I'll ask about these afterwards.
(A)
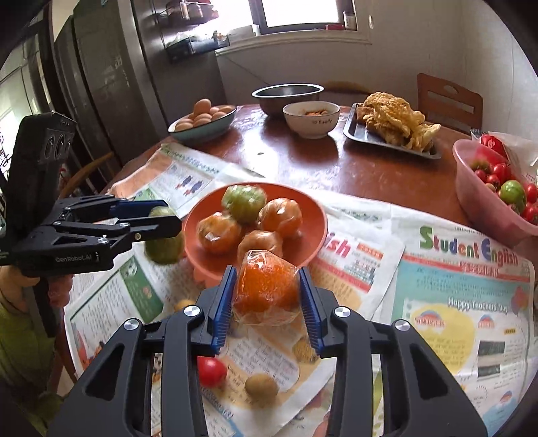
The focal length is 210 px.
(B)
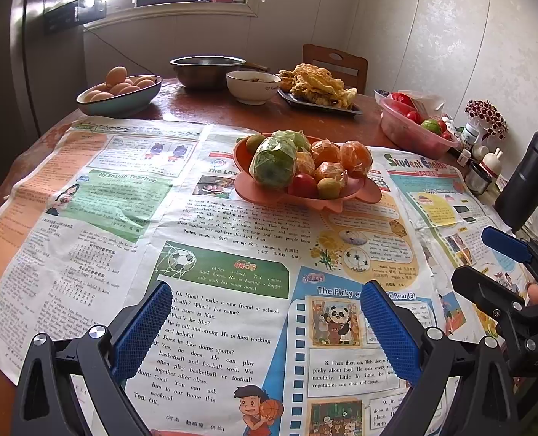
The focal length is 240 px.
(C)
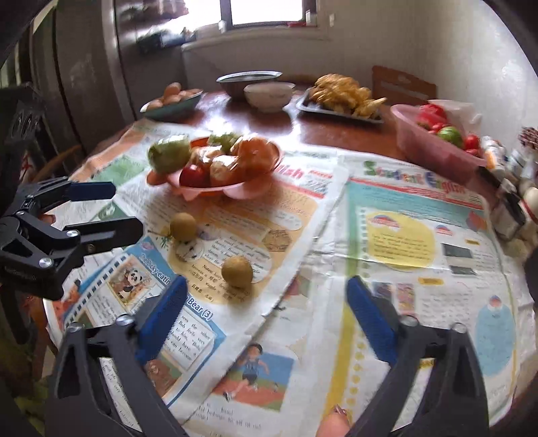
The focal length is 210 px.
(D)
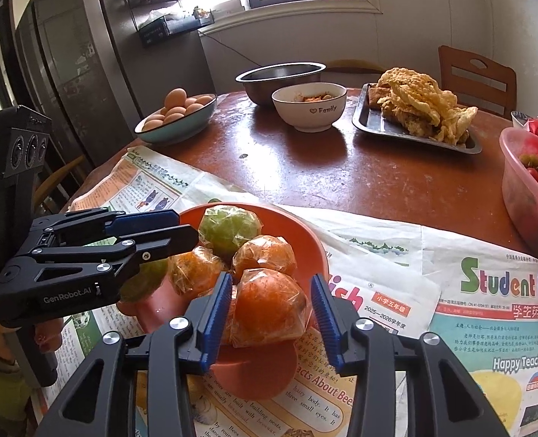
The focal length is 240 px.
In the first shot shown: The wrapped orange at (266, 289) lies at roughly 10.2 centimetres from the camera.
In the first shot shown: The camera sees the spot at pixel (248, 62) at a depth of 96.7 centimetres.
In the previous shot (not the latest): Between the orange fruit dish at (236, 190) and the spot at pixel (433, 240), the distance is 21.9 centimetres.
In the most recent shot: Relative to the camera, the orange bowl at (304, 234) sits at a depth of 17.0 centimetres.
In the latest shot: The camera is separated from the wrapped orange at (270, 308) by 10.1 centimetres.
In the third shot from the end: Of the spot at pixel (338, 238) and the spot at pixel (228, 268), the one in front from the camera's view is the spot at pixel (228, 268).
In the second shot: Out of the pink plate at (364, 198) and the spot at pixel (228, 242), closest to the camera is the spot at pixel (228, 242).
